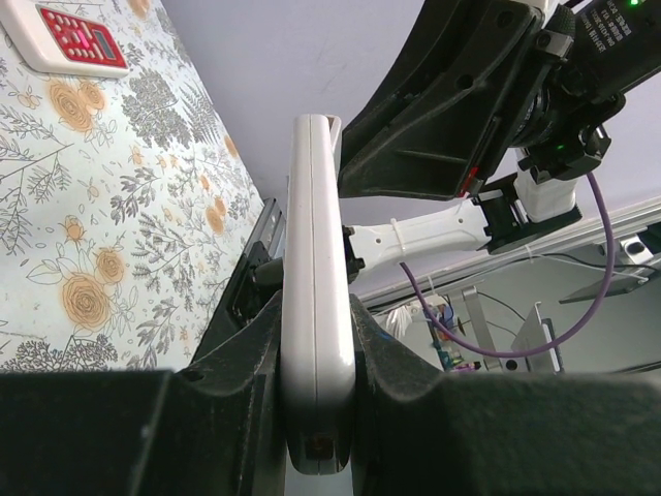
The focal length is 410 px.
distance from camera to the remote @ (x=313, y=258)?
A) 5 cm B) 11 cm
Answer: B) 11 cm
